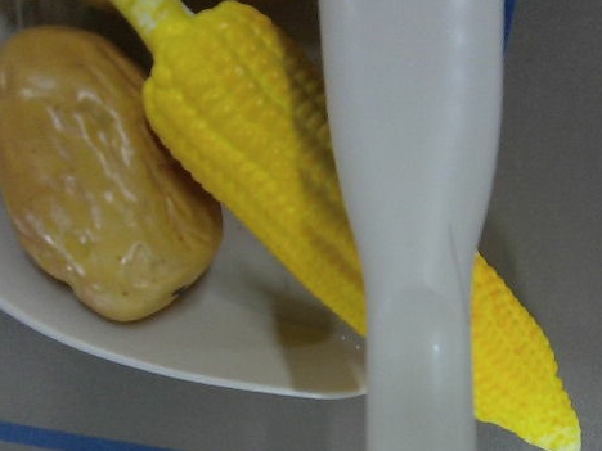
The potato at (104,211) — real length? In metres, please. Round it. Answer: approximately 0.09 m
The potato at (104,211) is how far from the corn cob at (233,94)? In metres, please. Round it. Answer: approximately 0.05 m
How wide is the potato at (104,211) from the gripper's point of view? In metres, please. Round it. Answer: approximately 0.05 m
